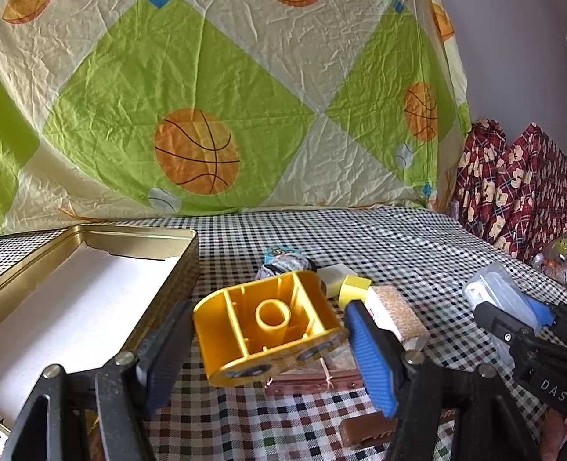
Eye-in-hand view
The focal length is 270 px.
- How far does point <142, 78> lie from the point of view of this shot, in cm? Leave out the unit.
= 35.7
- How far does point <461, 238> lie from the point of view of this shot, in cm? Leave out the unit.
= 49.5
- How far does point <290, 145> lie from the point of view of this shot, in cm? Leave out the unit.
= 50.3
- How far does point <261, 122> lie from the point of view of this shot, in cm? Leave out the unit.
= 46.7
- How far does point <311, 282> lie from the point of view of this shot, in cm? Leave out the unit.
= 11.1
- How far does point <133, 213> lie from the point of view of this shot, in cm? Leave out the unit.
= 46.6
